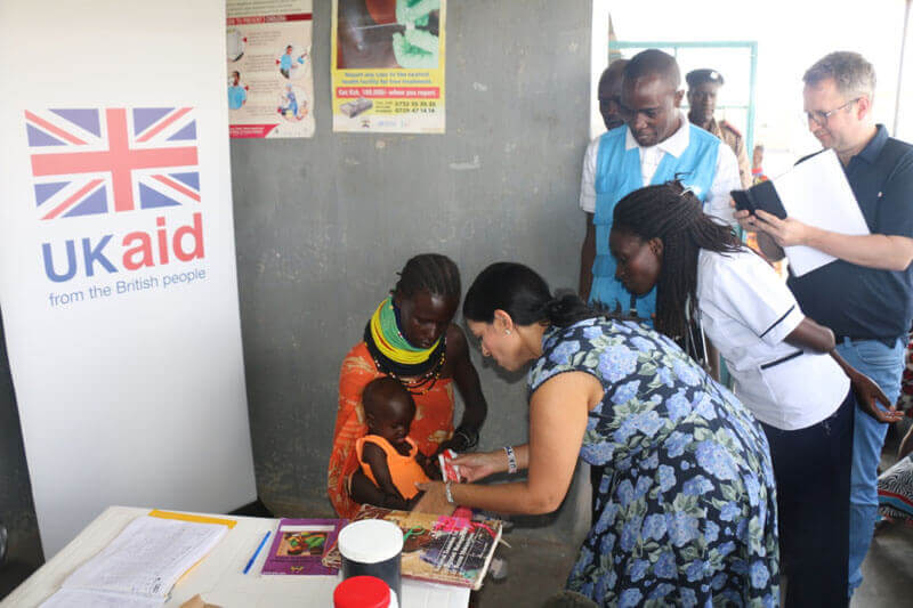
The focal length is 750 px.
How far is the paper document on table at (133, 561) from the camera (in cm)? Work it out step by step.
Edge pixels: (40, 607), (227, 527)
Actual span: about 42.6 cm
Apparent span = sqrt((227 - 40)^2 + (607 - 527)^2) = 203 px
Depth = focal length * actual span / apparent span = 750 * 42.6 / 203 = 157.4 cm
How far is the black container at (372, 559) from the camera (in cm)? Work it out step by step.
Edge pixels: (397, 525), (398, 604)
Actual span: about 12.8 cm
Apparent span = sqrt((398 - 397)^2 + (604 - 525)^2) = 79 px
Depth = focal length * actual span / apparent span = 750 * 12.8 / 79 = 121.5 cm
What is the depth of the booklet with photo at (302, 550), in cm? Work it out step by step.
Edge pixels: (261, 567), (337, 567)
Actual span: about 16.6 cm
Apparent span = 337 - 261 = 76 px
Depth = focal length * actual span / apparent span = 750 * 16.6 / 76 = 163.8 cm
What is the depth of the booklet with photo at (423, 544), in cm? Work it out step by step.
Edge pixels: (332, 542), (489, 566)
Actual span: about 33.8 cm
Apparent span = sqrt((489 - 332)^2 + (566 - 542)^2) = 159 px
Depth = focal length * actual span / apparent span = 750 * 33.8 / 159 = 159.4 cm
